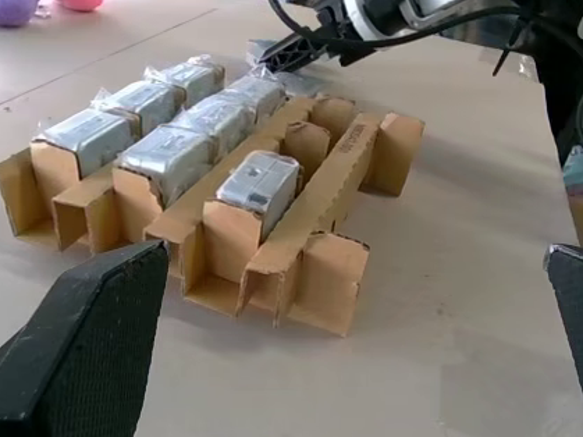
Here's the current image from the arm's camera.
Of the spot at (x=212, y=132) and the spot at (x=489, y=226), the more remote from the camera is the spot at (x=489, y=226).
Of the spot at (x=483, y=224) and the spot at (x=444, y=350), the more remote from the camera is the spot at (x=483, y=224).
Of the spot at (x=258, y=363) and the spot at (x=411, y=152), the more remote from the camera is the spot at (x=411, y=152).
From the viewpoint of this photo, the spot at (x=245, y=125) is 31.4cm away.
